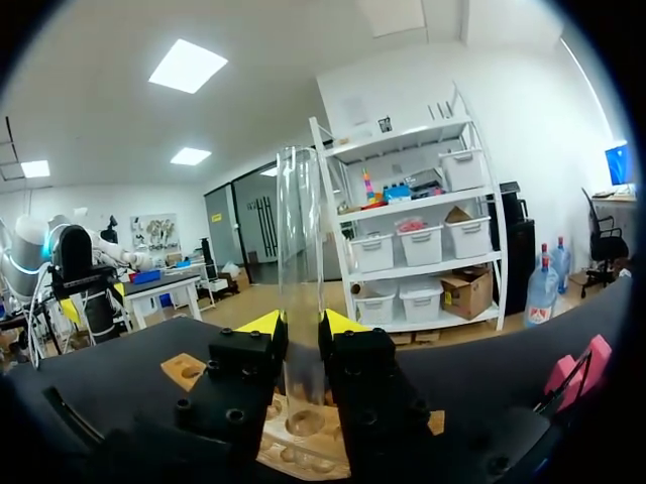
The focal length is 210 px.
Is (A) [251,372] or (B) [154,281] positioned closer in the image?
(A) [251,372]

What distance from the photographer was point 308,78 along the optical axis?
1.962 m

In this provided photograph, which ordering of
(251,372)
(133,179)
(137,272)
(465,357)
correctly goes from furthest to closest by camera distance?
(133,179), (137,272), (465,357), (251,372)

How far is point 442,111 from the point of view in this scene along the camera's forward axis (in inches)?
49.88

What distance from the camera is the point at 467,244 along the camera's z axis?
103.2 centimetres

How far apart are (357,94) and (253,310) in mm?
2825

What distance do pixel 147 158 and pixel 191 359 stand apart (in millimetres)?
4173

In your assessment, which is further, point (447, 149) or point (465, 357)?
point (447, 149)

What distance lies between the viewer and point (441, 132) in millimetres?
1196

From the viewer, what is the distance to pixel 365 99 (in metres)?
1.643

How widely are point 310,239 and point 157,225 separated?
16.082 feet

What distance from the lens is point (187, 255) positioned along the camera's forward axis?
13.701 ft

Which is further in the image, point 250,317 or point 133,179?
point 133,179

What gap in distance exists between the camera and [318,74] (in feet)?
6.195

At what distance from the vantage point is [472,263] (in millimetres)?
1025

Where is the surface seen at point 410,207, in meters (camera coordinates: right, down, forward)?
(0.620, -0.169, 1.211)

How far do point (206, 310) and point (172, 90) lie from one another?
3.060 metres

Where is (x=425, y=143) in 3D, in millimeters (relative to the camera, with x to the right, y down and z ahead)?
(958, -754, 1468)

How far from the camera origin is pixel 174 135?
2.512 m

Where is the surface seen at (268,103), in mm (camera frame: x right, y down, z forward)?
(-536, -1727, 2392)

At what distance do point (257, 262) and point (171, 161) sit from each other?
103.14 inches

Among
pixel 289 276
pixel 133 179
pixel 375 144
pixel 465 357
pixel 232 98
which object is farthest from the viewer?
pixel 133 179

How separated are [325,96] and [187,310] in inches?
145.30
